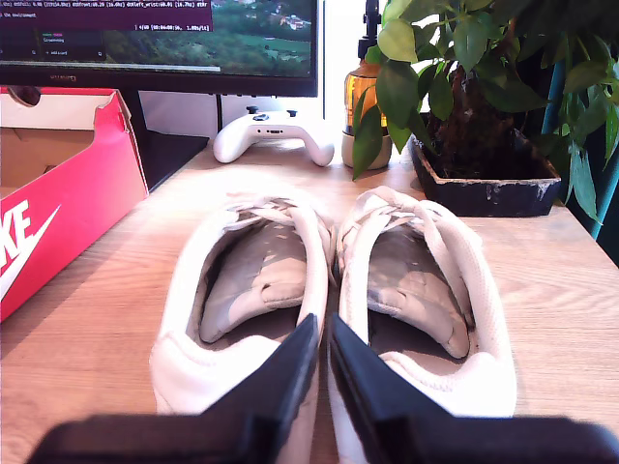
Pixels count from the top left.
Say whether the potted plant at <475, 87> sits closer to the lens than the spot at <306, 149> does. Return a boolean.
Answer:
true
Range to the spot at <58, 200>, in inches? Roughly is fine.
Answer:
14 in
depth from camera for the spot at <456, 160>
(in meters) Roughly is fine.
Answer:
0.48 m
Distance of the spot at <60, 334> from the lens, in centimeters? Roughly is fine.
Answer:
31 cm
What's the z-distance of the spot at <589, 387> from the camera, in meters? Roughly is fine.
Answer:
0.27 m
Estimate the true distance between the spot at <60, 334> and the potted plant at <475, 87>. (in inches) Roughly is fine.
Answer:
16 in
